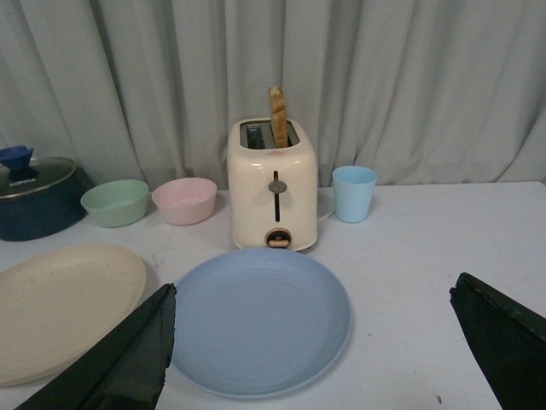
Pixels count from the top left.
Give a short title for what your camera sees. Toaster and dishes on a white table
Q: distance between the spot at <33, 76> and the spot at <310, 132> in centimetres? ~49.8 cm.
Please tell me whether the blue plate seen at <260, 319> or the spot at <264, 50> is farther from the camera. The spot at <264, 50>.
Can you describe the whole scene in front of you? A white table stands in front of a grey curtain, with a blue plate in the middle and a cream plate to the left. Behind them are a dark pot with a lid, a green bowl, a pink bowl, a cream toaster with something brown sticking out of its top, and a light blue cup. Two dark gripper fingers reach in from the lower left and right.
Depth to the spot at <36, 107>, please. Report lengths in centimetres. ~61.1 cm.
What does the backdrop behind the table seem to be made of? Grey fabric curtain
